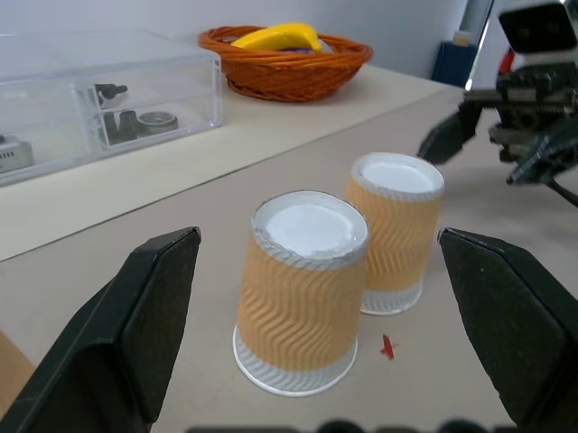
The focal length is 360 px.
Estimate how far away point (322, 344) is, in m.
0.171
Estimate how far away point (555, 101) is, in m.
0.251
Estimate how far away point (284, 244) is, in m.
0.151
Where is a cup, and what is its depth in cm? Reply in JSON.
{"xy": [396, 189], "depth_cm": 18.8}
